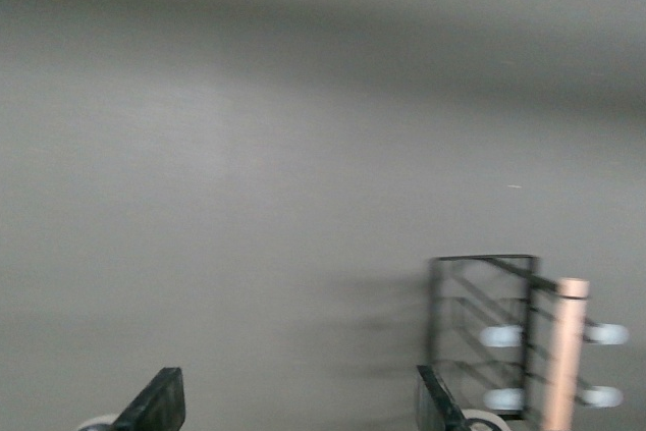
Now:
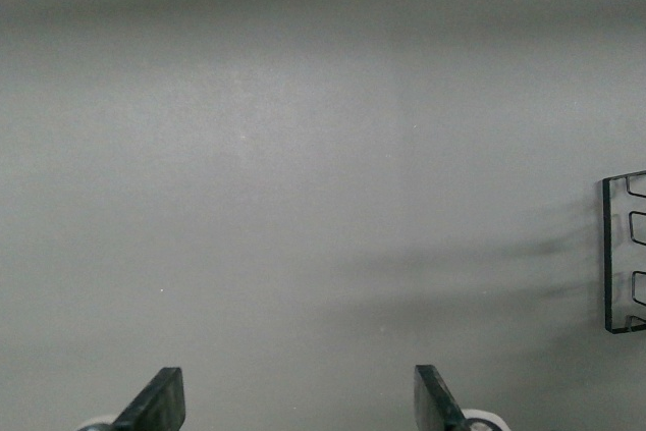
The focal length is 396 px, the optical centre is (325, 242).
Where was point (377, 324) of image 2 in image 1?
hidden
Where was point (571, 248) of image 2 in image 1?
[395, 326]
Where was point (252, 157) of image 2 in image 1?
[50, 172]
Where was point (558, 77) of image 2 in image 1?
[398, 143]
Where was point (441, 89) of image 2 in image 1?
[271, 133]
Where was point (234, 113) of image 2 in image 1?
[35, 119]
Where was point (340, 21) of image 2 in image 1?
[168, 41]
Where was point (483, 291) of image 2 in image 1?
[296, 360]
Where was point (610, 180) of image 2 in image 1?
[442, 260]
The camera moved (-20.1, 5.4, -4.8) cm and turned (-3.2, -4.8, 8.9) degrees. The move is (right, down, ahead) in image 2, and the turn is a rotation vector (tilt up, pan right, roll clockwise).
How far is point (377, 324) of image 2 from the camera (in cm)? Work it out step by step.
Match in image 1: hidden, so can't triangulate
Depth by eye ~ 57.8 cm
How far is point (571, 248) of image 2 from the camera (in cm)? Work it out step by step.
Match in image 1: (395, 326)
Lens distortion: small
Corrected for the turn = (395, 326) rotated by (3.2, 4.8, -8.9) degrees = (440, 290)
Disparity in x = 440 - 571 = -131 px
Pixels from centre = 440 - 325 = 115 px
Depth = (focal length * move right - pixels from centre * move ahead) / disparity = (396 * (-20.1) - 115 * (-4.8)) / (-131) = (-7959.6 - (-552)) / (-131) = -7407.6 / (-131) = 56.5 cm
